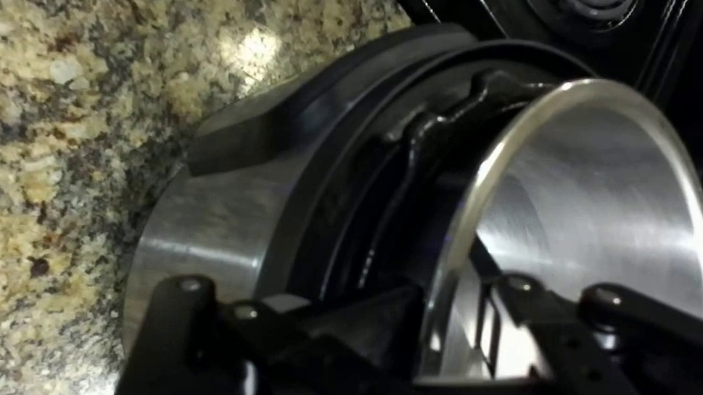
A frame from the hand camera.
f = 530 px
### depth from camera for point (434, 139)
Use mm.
157 millimetres

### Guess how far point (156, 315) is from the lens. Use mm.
109 millimetres

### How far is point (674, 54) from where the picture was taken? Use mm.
508 millimetres

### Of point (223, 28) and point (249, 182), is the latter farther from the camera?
no

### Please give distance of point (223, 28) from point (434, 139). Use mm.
220 millimetres

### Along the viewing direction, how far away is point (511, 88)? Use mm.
173 millimetres

